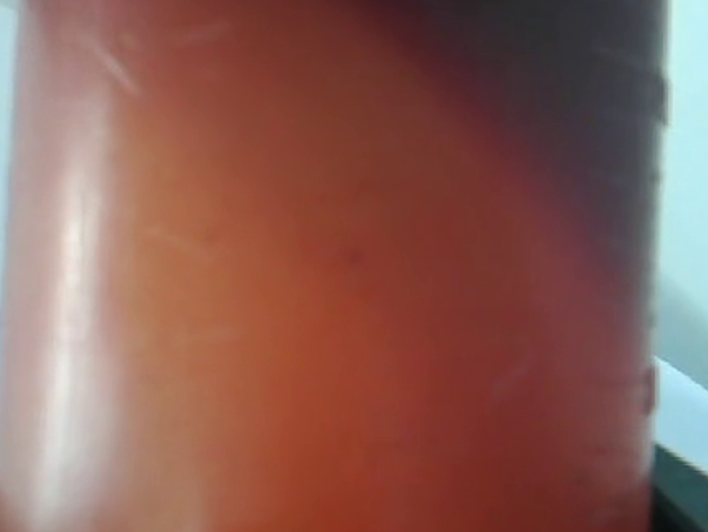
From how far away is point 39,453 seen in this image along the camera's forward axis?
7.6cm

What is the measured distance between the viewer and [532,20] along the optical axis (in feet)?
0.249

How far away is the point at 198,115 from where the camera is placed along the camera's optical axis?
0.071 metres

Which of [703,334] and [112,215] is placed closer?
[112,215]

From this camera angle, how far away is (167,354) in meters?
0.071

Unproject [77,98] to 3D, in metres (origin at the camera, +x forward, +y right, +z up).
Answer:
(0.074, -0.026, 0.015)

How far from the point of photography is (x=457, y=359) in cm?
7.4

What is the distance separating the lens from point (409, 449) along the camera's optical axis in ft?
0.237

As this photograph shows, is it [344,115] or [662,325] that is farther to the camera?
[662,325]

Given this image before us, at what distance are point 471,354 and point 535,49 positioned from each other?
2.8 cm

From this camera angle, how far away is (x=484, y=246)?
0.245 feet

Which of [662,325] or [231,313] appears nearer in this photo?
[231,313]

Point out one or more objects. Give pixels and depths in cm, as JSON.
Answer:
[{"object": "bottle", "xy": [324, 316], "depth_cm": 7.1}]

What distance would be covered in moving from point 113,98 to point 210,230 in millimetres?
15

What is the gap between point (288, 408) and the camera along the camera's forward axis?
0.070 meters

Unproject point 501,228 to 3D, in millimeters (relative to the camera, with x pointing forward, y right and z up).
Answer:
(75, 13, 3)

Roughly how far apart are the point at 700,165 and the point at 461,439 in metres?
0.332
